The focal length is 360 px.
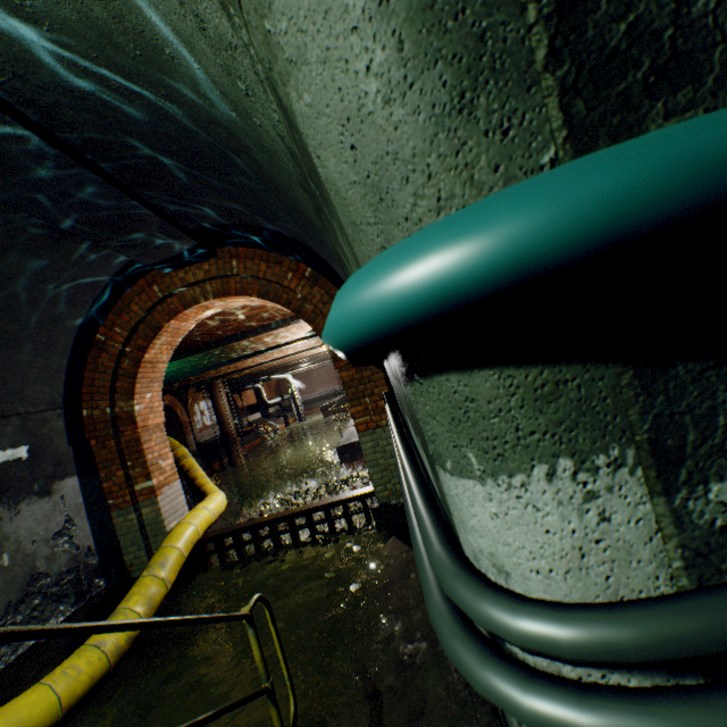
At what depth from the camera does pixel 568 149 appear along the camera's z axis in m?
0.44

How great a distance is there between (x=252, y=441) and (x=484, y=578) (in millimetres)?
31798

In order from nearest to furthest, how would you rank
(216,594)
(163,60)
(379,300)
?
(379,300) < (163,60) < (216,594)

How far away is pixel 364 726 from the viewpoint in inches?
99.1

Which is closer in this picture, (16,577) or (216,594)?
(16,577)

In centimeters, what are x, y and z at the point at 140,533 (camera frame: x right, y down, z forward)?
(-330, 251, 537)

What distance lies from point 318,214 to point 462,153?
1.33 meters

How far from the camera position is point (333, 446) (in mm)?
38031

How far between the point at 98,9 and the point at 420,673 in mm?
4141

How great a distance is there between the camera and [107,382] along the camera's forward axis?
5387mm

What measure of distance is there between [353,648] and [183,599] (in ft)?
10.3

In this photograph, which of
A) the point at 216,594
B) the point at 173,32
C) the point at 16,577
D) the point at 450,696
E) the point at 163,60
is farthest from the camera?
the point at 216,594

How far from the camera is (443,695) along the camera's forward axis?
2.30 metres

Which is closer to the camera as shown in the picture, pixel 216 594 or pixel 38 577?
pixel 38 577

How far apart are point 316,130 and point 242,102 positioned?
1064 mm

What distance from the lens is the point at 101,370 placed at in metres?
5.38

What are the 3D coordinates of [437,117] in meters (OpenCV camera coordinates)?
(0.09, -0.31, 0.46)

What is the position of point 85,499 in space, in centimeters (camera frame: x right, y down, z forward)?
(-390, 191, 511)

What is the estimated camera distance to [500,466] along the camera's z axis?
0.51 meters

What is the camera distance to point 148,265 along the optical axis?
16.1 feet

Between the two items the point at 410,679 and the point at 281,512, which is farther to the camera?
the point at 281,512

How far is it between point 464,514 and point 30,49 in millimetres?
3060

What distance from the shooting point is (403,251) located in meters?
0.43
